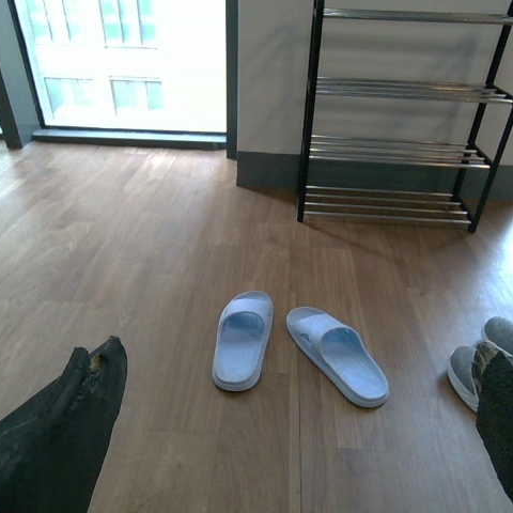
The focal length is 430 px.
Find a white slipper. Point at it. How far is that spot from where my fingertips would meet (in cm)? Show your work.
Where the fingertips would meet: pixel (294, 350), depth ≈ 10.2 cm
White slipper: pixel (329, 342), depth ≈ 75.2 cm
Ahead = object depth − fingertip depth = 75.2 − 10.2 = 65.0 cm
Right of the fingertips ≈ 11.9 cm
Down from the fingertips ≈ 12.2 cm
Straight-line distance = √(ahead² + right² + down²) = √(65.0² + 11.9² + 12.2²) = 67.2 cm
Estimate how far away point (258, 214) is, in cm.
120.2
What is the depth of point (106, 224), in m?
1.16
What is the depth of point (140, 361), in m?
0.74
